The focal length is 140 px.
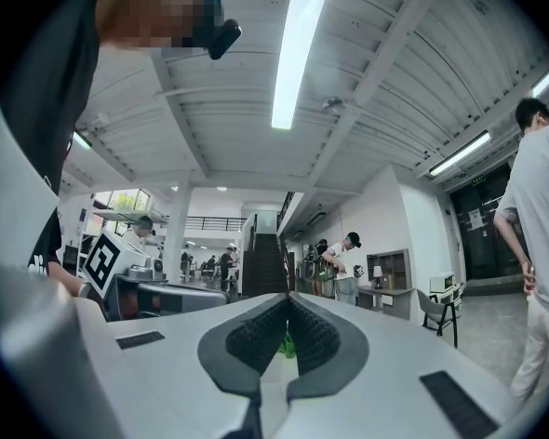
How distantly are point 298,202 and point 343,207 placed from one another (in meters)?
1.45

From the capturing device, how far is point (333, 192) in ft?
10.18

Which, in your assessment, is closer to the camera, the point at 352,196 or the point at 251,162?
the point at 251,162

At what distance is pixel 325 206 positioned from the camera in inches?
177.60

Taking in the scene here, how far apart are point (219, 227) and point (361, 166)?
4.64 meters

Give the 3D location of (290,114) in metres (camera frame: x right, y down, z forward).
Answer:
(0.149, -1.055, 1.226)

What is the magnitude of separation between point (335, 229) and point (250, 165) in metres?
3.26

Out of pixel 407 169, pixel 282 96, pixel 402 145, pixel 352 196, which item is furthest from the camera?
pixel 352 196

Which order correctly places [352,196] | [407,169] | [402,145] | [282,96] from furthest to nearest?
[352,196] > [407,169] > [402,145] > [282,96]

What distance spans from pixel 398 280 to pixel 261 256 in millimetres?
4555

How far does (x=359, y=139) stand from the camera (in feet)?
6.23

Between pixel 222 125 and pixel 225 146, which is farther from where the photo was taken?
pixel 225 146

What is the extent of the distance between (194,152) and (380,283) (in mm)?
4105

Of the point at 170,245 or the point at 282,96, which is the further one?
the point at 170,245

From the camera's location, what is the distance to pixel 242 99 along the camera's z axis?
147.3cm

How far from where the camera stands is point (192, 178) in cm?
275.3

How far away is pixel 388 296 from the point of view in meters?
1.57

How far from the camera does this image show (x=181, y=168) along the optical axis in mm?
2729

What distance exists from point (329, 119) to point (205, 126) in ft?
6.04

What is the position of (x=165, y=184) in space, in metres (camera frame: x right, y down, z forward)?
(-2.503, -0.803, 2.765)

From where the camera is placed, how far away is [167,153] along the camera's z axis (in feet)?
7.46

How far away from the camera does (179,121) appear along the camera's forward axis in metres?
1.53

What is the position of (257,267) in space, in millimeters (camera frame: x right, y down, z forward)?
(-677, 1844, 5248)
